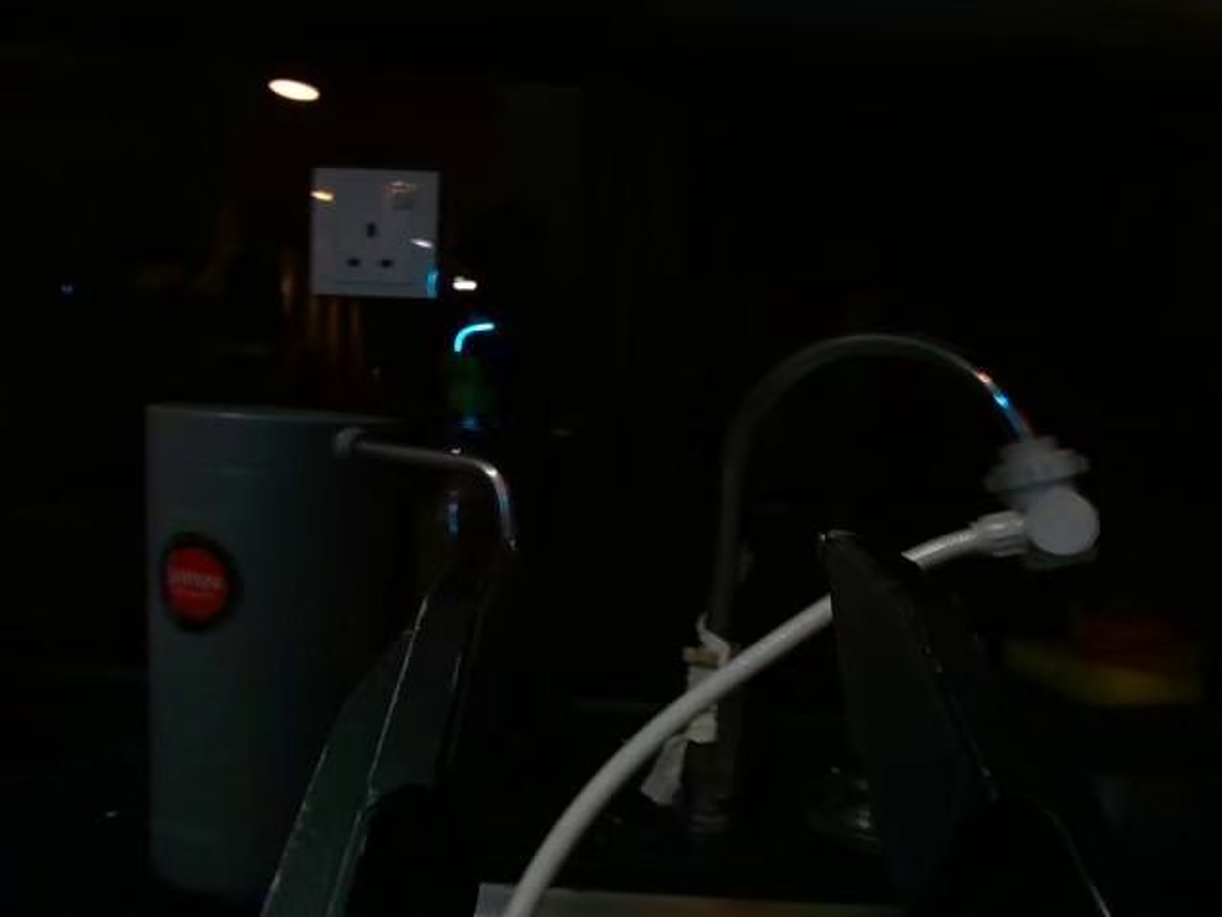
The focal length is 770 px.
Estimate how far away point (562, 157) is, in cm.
49.8
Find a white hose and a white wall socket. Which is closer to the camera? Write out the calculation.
White hose: at (951, 545), depth ≈ 35.2 cm
White wall socket: at (375, 214), depth ≈ 49.2 cm
Compare the depths: 35.2 < 49.2
Answer: white hose
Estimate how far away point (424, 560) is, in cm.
43.0
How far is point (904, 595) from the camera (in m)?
0.085
